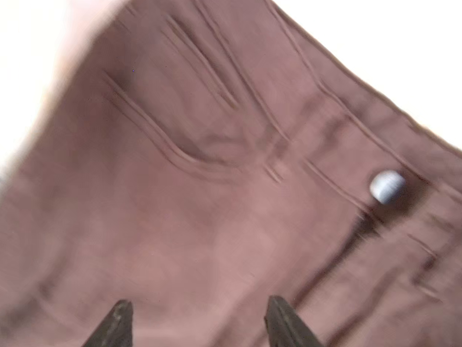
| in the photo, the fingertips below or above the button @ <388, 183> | below |
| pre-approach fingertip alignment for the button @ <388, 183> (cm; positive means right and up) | (12, 2) |
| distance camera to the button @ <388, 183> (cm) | 15 |
